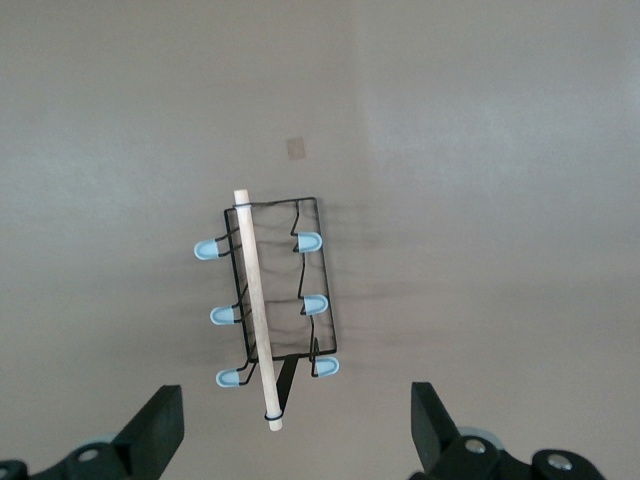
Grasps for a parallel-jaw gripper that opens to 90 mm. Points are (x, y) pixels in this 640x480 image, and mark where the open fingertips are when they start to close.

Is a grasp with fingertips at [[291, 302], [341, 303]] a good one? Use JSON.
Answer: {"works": true}

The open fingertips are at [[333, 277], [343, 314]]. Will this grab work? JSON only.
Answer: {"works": false, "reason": "misses"}

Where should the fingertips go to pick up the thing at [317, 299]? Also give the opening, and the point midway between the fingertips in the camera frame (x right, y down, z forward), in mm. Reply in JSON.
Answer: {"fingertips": [[313, 284], [318, 315]], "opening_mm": 44, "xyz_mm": [-10, 77, 542]}

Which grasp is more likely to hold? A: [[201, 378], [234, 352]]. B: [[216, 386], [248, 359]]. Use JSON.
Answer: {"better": "B", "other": "slips"}

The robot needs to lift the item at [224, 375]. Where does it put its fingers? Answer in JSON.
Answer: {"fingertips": [[216, 363], [248, 382]]}

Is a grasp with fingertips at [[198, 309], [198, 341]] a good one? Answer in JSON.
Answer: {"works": false, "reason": "misses"}

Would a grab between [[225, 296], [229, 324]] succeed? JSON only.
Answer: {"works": true}

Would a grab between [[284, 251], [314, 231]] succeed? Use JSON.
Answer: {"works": false, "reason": "finger_hits_object"}

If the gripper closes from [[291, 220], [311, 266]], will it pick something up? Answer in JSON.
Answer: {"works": true}

